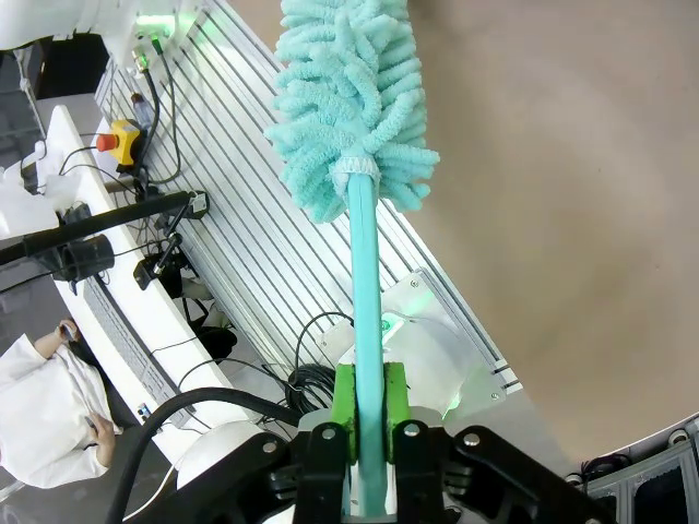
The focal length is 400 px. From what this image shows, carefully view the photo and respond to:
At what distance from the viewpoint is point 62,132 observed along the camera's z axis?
2.417ft

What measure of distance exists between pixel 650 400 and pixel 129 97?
1.047 meters

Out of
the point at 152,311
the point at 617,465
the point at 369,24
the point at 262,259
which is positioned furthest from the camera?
the point at 617,465

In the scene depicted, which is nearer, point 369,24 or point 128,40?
point 369,24

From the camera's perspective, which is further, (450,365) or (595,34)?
(450,365)

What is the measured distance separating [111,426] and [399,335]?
1205 mm

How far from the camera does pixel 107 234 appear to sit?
2.479ft

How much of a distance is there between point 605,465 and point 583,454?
4.068 feet

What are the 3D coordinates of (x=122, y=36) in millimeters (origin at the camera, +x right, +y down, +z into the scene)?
(-410, -427, 544)

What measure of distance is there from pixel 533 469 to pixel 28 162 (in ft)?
3.838

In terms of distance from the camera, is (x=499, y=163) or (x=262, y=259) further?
(x=262, y=259)

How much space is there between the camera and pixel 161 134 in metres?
0.716

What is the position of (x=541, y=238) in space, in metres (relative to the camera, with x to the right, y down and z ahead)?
(0.175, -0.029, 0.327)

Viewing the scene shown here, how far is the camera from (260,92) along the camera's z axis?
57.5 cm

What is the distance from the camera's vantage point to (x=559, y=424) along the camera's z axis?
1.224 feet

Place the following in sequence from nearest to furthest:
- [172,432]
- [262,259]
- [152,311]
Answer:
1. [262,259]
2. [152,311]
3. [172,432]

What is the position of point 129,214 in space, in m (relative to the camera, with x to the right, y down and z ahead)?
(-0.302, -0.078, 0.484)

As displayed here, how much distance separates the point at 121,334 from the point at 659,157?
3.409 feet

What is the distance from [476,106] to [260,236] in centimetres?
45.5

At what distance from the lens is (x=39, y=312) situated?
2.290 metres

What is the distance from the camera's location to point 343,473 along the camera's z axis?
8.9cm

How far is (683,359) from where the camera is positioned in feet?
0.927

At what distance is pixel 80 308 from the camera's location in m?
0.977
